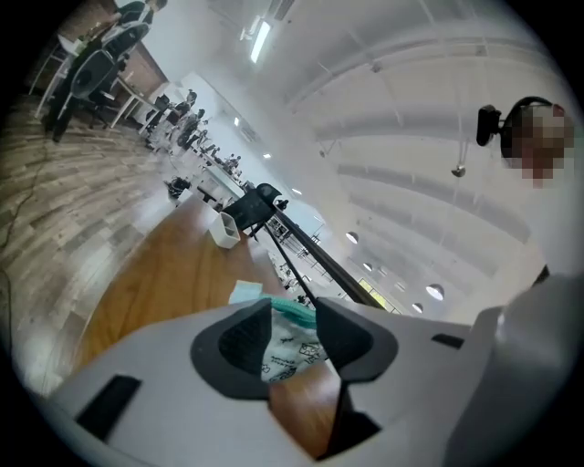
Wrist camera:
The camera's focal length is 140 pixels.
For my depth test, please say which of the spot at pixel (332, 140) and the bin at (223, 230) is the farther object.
spot at pixel (332, 140)

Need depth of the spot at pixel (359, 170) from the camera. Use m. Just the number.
3.8

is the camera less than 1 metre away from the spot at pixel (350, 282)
Yes.

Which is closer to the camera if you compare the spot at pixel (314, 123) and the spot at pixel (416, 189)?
spot at pixel (416, 189)

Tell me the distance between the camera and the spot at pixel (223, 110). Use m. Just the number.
3.8

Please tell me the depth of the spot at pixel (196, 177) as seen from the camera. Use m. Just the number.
3.4

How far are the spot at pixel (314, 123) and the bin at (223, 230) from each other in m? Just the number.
4.3

